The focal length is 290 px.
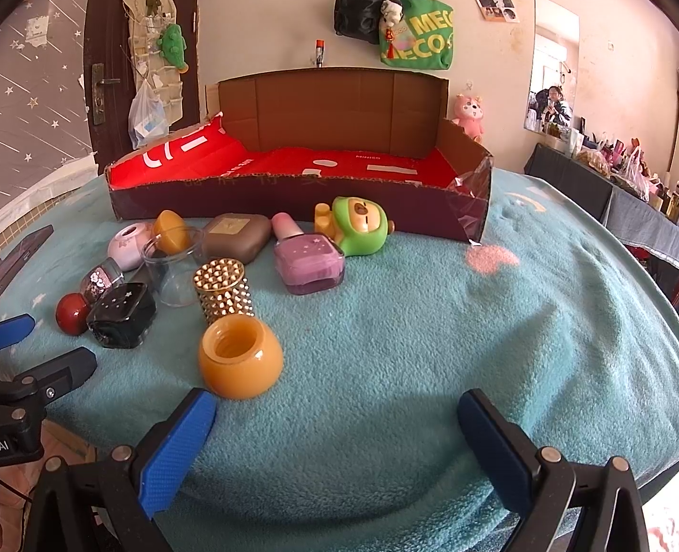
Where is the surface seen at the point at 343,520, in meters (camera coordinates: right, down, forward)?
(0.001, 0.080, 0.072)

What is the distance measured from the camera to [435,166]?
35.3cm

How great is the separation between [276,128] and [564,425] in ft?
1.631

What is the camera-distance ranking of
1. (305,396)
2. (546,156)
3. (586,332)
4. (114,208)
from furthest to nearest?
(546,156)
(114,208)
(586,332)
(305,396)

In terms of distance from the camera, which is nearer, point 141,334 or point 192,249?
point 141,334

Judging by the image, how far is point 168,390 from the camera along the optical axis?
0.105 metres

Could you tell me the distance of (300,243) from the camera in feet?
0.555

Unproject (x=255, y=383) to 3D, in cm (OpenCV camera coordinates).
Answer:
(-3.3, 4.1, 10.4)

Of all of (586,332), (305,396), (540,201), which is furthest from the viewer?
(540,201)

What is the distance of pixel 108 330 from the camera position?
0.373 feet

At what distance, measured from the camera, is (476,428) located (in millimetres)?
84

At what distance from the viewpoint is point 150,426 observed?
0.089 metres

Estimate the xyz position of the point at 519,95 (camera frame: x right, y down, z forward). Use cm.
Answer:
(91.9, -96.9, 109.2)

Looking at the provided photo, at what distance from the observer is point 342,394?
0.110m

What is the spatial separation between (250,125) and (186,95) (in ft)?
4.040

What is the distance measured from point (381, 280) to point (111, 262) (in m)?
0.178

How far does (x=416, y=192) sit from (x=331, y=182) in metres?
0.059

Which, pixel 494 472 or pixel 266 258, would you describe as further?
pixel 266 258

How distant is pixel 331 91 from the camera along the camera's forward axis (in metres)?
0.379

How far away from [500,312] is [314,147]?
39.0cm

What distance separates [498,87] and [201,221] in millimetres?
1564

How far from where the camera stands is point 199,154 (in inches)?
14.30
